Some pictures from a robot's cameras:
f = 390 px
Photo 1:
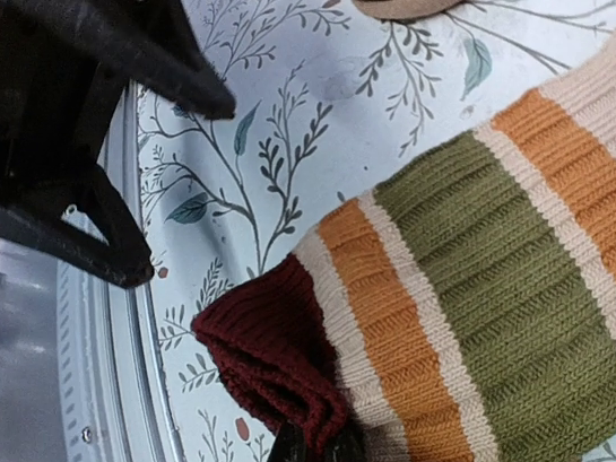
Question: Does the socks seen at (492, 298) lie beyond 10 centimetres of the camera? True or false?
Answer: False

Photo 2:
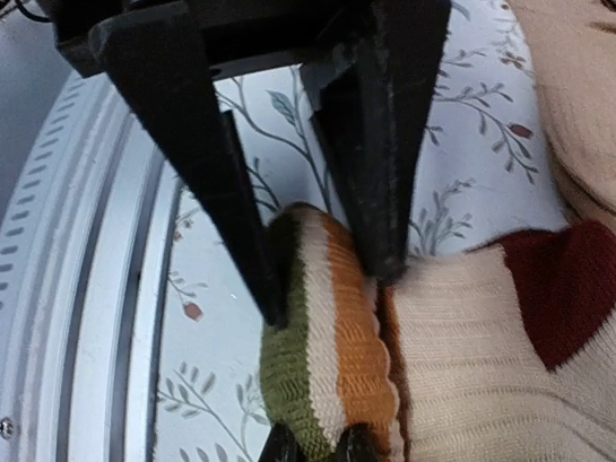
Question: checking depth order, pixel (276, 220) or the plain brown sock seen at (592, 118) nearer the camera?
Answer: Pixel (276, 220)

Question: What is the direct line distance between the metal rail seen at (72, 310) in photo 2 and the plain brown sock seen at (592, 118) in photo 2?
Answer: About 24.7 centimetres

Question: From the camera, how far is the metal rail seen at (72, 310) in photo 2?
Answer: About 14.6 centimetres

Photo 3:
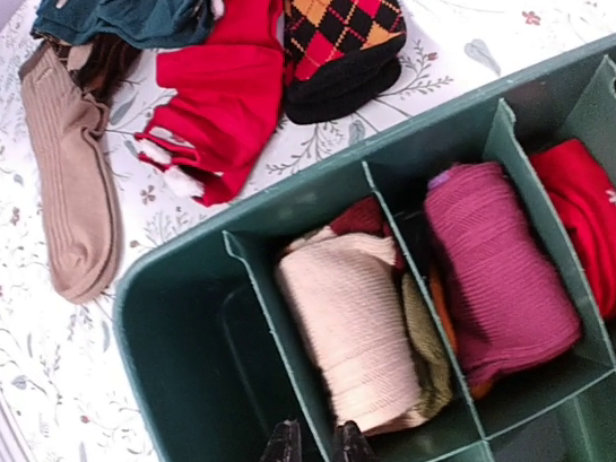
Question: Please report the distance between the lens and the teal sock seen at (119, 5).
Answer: About 25.9 centimetres

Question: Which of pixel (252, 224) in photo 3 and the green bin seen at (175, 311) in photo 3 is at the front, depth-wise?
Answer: Pixel (252, 224) in photo 3

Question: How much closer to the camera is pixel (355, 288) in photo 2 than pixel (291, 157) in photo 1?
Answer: 4.8 centimetres

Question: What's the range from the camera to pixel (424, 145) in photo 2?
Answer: About 15.3 centimetres

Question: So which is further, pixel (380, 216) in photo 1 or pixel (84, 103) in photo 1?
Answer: Pixel (84, 103) in photo 1

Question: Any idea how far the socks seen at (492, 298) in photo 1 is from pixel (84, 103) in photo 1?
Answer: About 15.8 centimetres

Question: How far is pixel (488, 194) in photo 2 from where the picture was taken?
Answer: About 13.7 centimetres

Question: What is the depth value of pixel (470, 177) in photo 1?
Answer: About 8.9 centimetres

